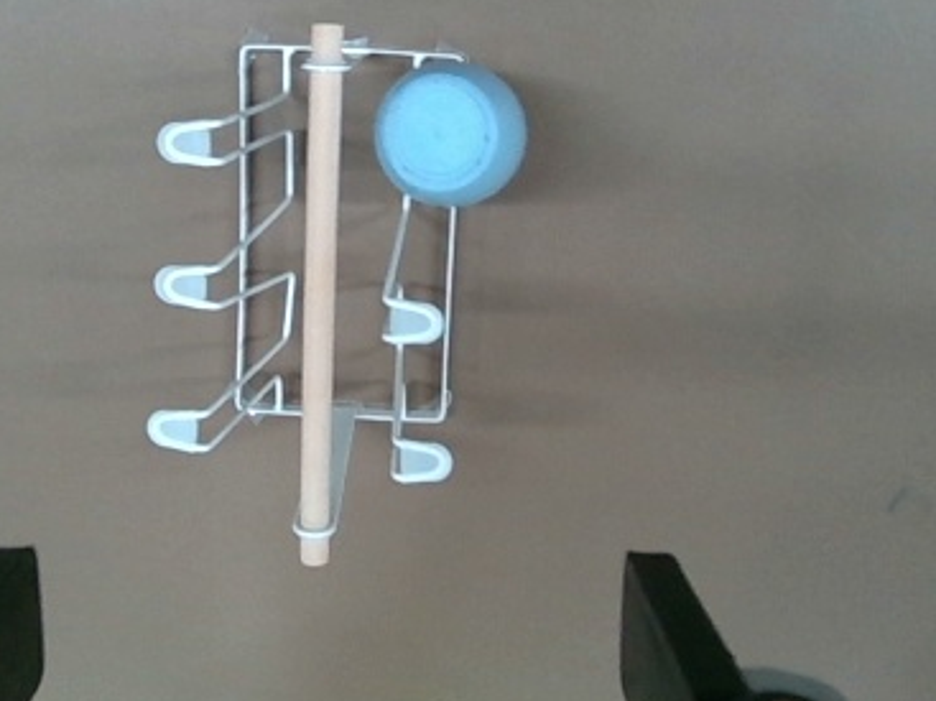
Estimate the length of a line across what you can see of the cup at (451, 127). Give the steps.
True size ≈ 6.3 cm
Endpoints: (451, 62), (451, 205)
Apparent size = 205 − 62 = 143 px
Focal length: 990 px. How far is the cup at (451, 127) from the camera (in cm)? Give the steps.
Distance from the camera = focal length × true size ÷ apparent size = 990 × 6.3 ÷ 143 = 43.6 cm
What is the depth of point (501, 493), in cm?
64.1
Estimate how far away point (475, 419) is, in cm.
63.2
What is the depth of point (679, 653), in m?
0.122
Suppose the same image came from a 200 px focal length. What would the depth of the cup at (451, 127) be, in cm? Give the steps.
Distance from the camera = focal length × true size ÷ apparent size = 200 × 6.3 ÷ 143 = 8.8 cm
